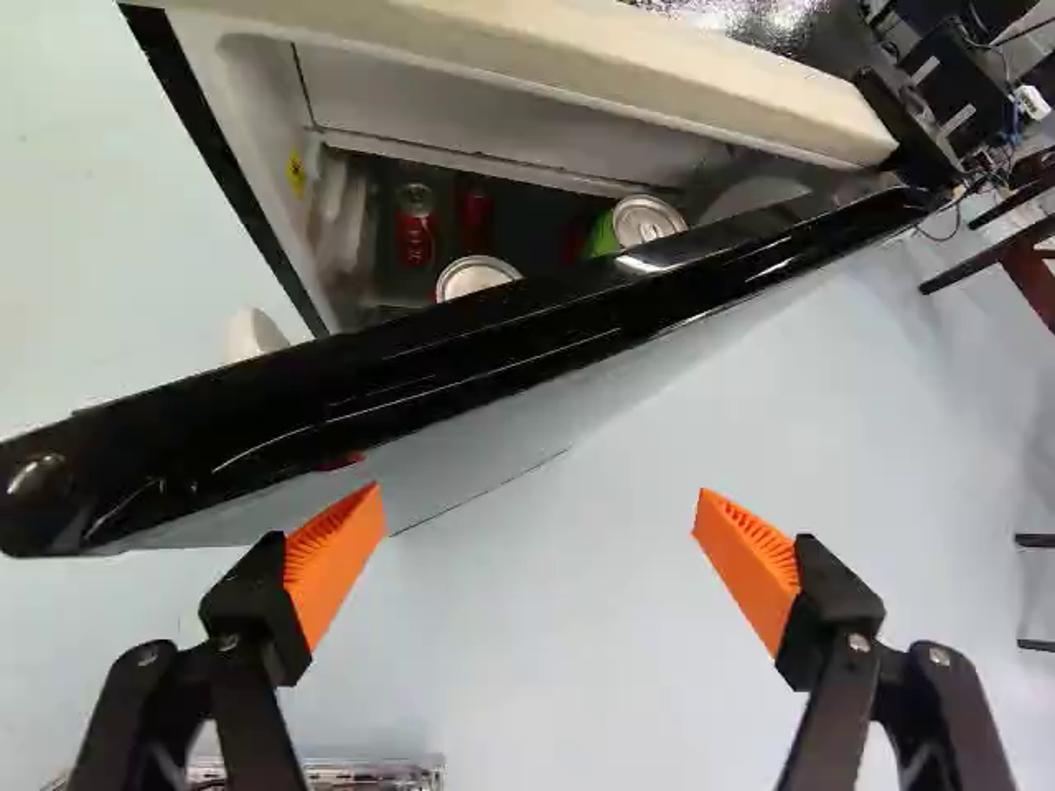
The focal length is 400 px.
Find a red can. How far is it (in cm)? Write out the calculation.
Position in the image: (416, 205)
Endpoints: (416, 183), (416, 267)
Apparent span = 267 − 183 = 84 px
Real span ≈ 10.7 cm
Distance from the camera = focal length × real span / apparent span = 400 × 10.7 / 84 = 51.0 cm
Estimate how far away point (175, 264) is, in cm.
86.5
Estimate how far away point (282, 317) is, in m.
0.892
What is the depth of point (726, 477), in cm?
108.2
